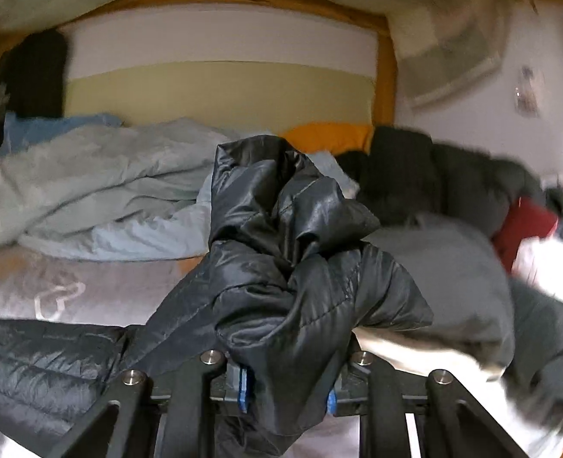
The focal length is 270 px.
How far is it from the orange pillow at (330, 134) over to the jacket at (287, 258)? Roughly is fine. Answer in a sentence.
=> Measured point to point, the orange pillow at (330, 134) and the jacket at (287, 258) are 97 centimetres apart.
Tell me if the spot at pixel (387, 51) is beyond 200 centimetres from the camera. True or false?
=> False.
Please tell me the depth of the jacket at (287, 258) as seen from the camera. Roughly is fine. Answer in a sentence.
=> The camera sees the jacket at (287, 258) at a depth of 11 centimetres.
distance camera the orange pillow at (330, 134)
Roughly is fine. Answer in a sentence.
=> The estimated depth of the orange pillow at (330, 134) from the camera is 99 centimetres.
